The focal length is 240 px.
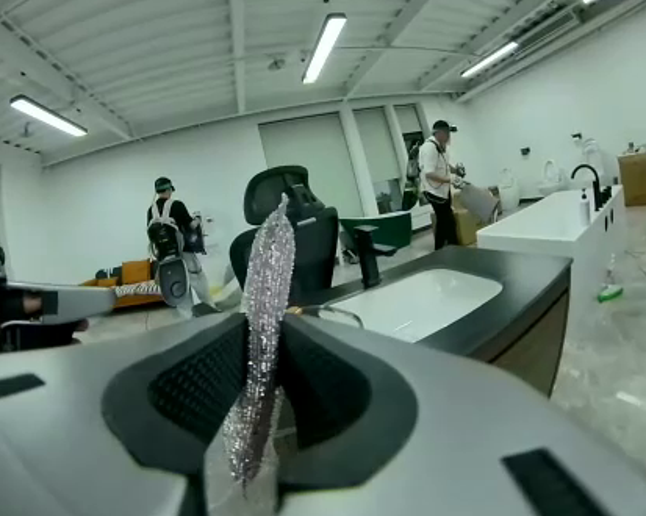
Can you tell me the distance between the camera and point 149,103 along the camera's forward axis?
2186 mm

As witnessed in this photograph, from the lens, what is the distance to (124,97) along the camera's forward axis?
1.823 meters

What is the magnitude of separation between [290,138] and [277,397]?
4163 millimetres

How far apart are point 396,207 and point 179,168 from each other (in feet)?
13.282

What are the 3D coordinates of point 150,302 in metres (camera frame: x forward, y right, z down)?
(2.757, -2.289, 0.729)

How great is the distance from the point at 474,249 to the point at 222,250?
3.455m

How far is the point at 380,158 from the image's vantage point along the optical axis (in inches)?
170.33

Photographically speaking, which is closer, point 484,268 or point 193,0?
point 484,268

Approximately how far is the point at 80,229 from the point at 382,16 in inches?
214.68

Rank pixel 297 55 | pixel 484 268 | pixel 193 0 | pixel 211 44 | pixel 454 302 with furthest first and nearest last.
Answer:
1. pixel 297 55
2. pixel 211 44
3. pixel 193 0
4. pixel 484 268
5. pixel 454 302

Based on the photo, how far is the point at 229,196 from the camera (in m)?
3.449

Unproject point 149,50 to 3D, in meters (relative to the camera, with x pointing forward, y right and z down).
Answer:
(1.297, -1.618, -1.950)

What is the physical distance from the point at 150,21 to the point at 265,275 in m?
2.488

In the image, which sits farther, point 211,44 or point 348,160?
point 348,160

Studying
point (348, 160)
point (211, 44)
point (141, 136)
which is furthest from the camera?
point (348, 160)

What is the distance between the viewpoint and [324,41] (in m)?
1.713

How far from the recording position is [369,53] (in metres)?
2.587

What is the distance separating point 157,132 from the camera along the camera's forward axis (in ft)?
8.989

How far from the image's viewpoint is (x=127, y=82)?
1.583 meters

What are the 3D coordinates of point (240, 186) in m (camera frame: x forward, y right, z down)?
(3.481, -1.312, -1.116)

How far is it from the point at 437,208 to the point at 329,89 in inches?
104.53

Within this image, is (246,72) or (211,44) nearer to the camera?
(211,44)

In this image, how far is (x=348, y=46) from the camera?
2.300 m
